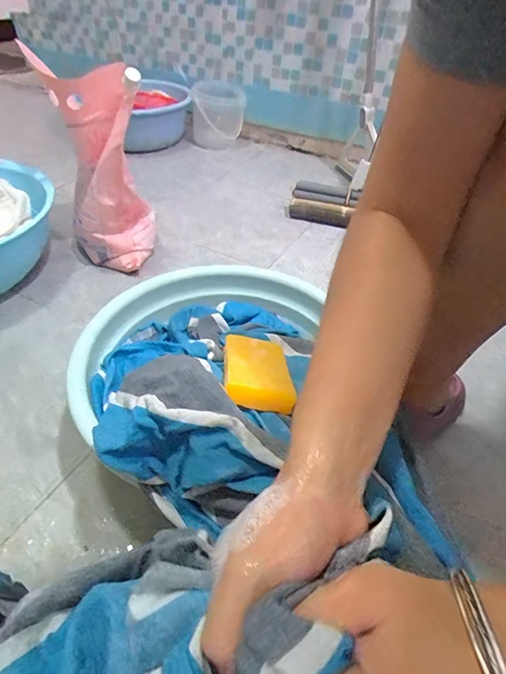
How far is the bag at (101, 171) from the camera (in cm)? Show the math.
Opposite edges: (16, 41), (138, 270)
Physical span ≈ 46.2 cm
Span in pixels = √((138 - 16)² + (270 - 41)²) = 259 px
Focal length ≈ 410 px
Depth = focal length · physical span / span in pixels = 410 · 46.2 / 259 = 73.1 cm
